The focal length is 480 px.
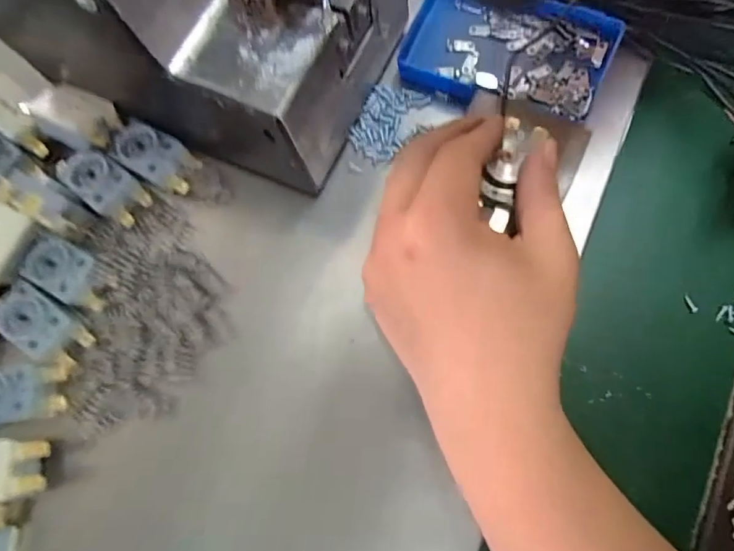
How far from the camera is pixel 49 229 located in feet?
0.880

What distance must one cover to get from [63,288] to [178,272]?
56mm

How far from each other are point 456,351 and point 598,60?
199 mm

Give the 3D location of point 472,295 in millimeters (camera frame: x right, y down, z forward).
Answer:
(42, 8, 186)

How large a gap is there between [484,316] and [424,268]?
31 mm

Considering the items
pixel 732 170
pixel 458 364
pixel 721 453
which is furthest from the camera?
pixel 732 170

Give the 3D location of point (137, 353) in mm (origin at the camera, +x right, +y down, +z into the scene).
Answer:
(-116, 40, 257)

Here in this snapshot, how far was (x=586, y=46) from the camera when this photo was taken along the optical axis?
0.272 metres

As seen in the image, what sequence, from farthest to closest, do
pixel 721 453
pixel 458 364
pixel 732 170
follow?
pixel 732 170, pixel 721 453, pixel 458 364

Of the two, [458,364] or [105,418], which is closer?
[458,364]

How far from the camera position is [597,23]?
0.266 metres

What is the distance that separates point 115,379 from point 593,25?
1.067ft

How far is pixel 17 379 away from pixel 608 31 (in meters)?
0.366

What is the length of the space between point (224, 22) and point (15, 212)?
0.482 feet

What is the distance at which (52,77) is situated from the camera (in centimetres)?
29.4

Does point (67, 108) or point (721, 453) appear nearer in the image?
point (721, 453)

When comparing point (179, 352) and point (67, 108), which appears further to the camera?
point (67, 108)

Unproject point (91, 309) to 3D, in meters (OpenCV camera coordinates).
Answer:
(-0.146, 0.018, 0.272)

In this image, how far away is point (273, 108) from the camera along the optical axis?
7.93 inches

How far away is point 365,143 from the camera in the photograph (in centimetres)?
27.9

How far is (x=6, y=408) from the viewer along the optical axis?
250 millimetres

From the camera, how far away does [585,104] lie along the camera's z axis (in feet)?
0.857

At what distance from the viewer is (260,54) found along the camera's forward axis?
208 mm
